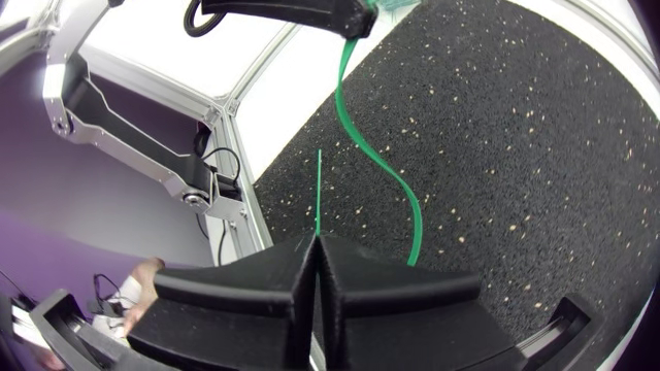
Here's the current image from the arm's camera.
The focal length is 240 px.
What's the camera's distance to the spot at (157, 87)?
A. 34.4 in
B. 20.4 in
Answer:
B
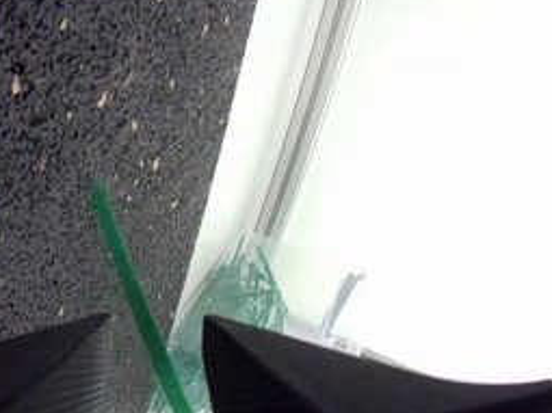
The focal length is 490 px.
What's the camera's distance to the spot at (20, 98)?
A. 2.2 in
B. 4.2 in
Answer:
B
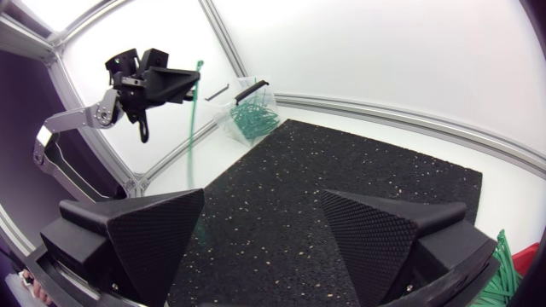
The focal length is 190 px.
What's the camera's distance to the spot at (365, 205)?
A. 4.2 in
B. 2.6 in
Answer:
B
